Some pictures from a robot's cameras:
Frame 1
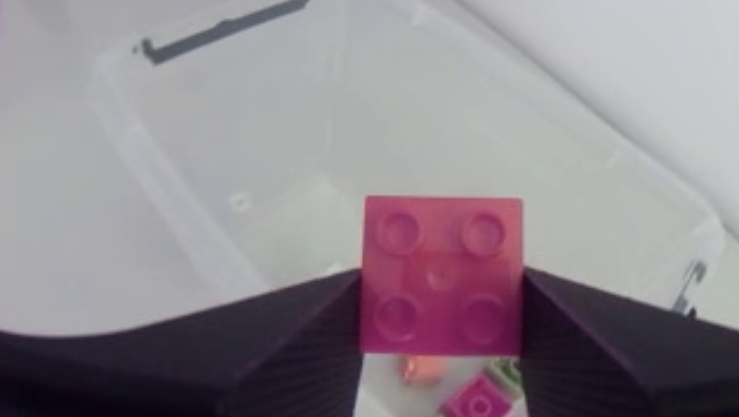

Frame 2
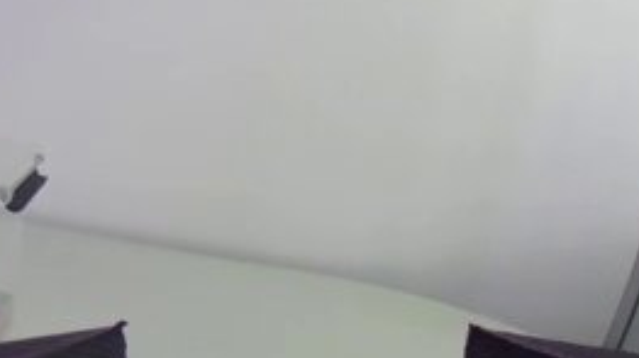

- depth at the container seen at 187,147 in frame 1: 32.3 centimeters
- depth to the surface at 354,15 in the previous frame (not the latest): 33.3 centimeters
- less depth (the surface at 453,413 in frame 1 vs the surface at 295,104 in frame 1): the surface at 453,413 in frame 1
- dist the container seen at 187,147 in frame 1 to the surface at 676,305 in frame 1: 28.6 centimeters
